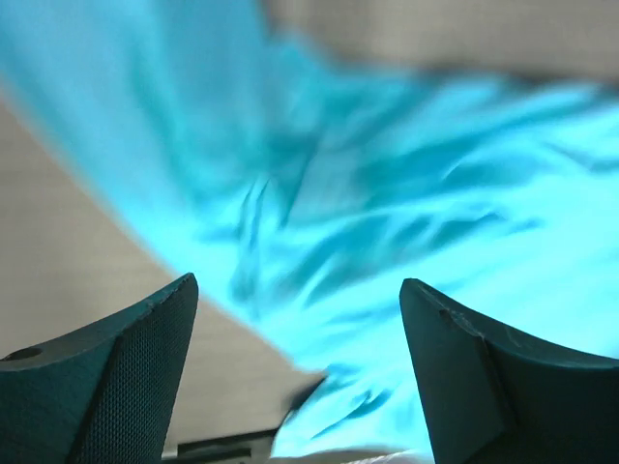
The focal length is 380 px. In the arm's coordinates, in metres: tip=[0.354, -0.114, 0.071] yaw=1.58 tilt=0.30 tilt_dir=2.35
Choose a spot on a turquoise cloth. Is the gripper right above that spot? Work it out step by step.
Turquoise cloth: pixel (280, 174)
Spot straight below the gripper: (278, 202)
Offset right in the picture ~ 0.001 m
Offset up in the picture ~ 0.016 m
Picture right, in the arm's axes = (cos(yaw), sin(yaw)) = (cos(1.58), sin(1.58)) = (-0.009, 1.000)
Picture up, in the arm's axes = (-sin(yaw), cos(yaw)) = (-1.000, -0.009)
Move = offset right * picture right + offset up * picture up = 0.001 * (-0.009, 1.000) + 0.016 * (-1.000, -0.009) = (-0.016, 0.001) m
Goal = tip + move = (0.354, -0.114) + (-0.016, 0.001) = (0.338, -0.113) m
Distance to move = sqrt((-0.016)**2 + 0.001**2) = 0.016 m
Lined up (within 0.02 m)? 0.016 < 0.02, so yes
